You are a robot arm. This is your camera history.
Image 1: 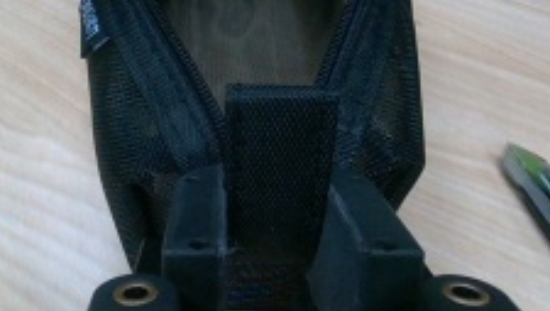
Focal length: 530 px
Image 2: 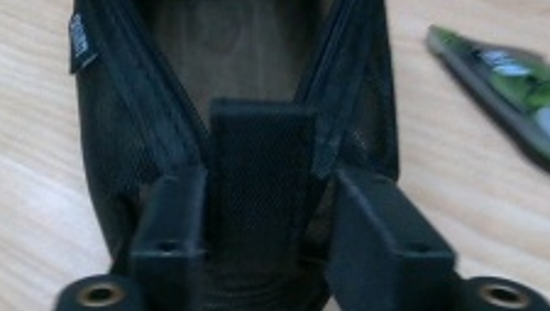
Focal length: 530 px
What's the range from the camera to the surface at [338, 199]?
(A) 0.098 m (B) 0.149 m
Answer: A
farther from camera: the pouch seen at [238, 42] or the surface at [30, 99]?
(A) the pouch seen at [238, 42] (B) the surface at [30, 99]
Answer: A
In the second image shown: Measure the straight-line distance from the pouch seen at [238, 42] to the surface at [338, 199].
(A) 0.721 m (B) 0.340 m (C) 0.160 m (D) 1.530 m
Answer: C
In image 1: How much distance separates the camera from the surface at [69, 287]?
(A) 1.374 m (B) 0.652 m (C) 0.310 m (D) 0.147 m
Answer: D
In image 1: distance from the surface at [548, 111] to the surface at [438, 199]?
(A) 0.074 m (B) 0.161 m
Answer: A
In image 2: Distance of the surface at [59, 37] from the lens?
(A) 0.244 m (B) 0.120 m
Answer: A
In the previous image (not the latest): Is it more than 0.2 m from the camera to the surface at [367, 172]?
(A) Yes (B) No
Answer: B
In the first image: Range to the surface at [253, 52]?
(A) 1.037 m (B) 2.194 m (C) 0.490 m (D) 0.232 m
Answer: D
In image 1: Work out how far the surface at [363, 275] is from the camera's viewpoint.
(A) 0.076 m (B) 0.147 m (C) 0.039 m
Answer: A
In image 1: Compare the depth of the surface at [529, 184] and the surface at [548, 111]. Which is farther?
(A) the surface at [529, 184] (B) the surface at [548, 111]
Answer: B
